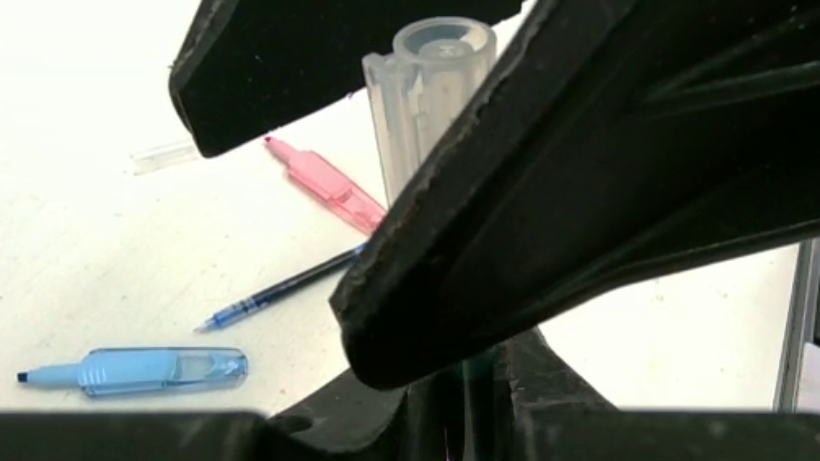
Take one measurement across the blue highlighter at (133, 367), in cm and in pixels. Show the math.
True size ≈ 2.6 cm
Opposite edges: (133, 347), (133, 395)
Size in pixels = 395 - 347 = 48 px
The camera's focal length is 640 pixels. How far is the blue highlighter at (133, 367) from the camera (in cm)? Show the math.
Distance from the camera = focal length × true size / size in pixels = 640 × 2.6 / 48 = 34.7 cm
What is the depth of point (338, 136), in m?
0.506
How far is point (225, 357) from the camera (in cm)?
37.3
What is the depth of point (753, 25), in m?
0.061
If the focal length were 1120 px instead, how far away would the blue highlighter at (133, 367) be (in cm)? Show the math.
Distance from the camera = focal length × true size / size in pixels = 1120 × 2.6 / 48 = 60.7 cm
